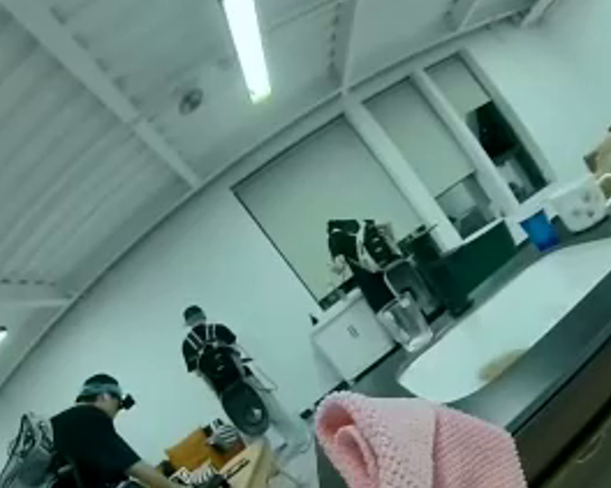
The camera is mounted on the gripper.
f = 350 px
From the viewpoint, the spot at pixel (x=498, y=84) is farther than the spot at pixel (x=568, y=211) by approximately 12 feet.
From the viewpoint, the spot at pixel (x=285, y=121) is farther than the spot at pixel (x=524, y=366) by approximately 12 feet.
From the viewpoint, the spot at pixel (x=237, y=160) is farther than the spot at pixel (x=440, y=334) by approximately 11 feet.
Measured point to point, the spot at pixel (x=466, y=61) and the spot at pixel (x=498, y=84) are 2 feet apart.
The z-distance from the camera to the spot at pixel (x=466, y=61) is 14 feet.
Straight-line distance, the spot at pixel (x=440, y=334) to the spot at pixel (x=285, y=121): 12 feet.
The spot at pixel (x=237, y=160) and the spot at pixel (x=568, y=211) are 13 feet apart.
